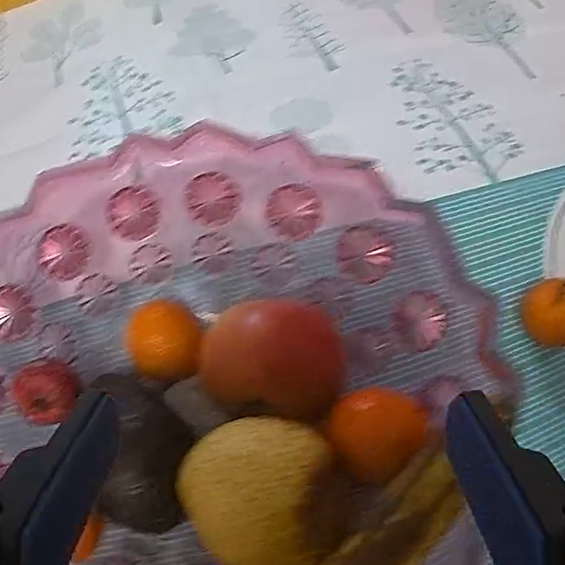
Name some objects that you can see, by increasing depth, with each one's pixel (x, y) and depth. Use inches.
1. orange tangerine: [87, 541]; 7.3 in
2. orange tangerine: [375, 432]; 7.8 in
3. dark avocado: [138, 492]; 7.8 in
4. red apple: [283, 359]; 8.4 in
5. red apple: [45, 391]; 8.8 in
6. orange tangerine: [162, 338]; 9.7 in

